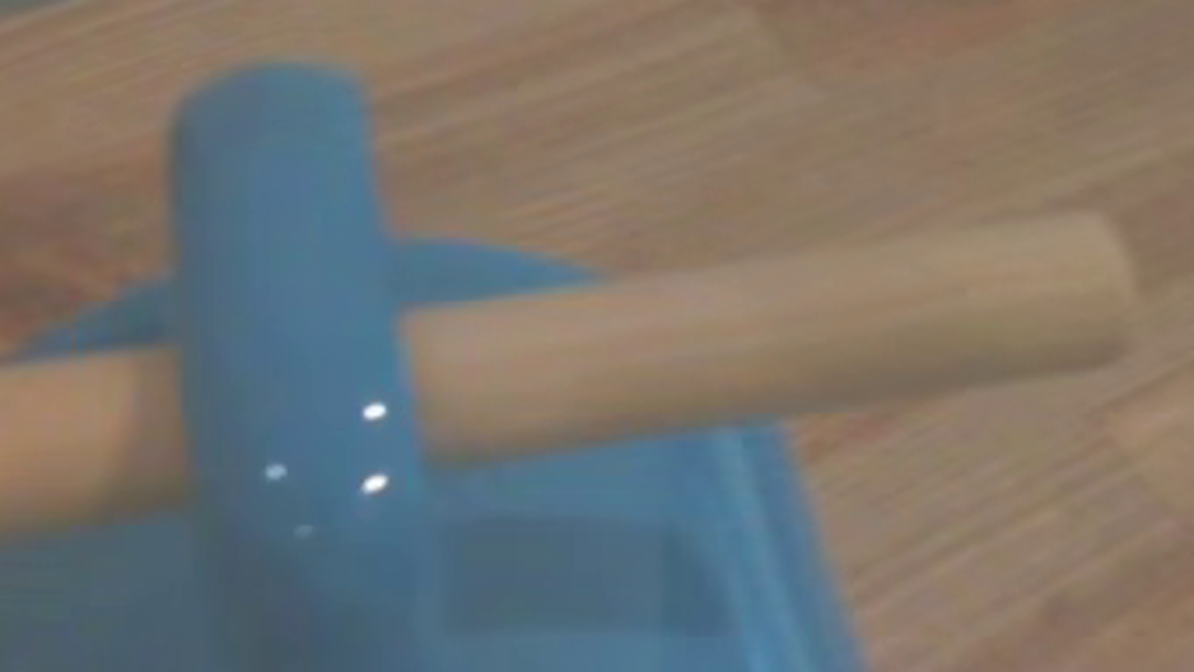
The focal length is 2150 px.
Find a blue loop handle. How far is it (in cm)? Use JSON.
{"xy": [316, 537], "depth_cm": 13.6}
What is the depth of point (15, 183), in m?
0.41
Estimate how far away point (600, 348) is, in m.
0.16
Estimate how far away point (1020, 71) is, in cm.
48.0
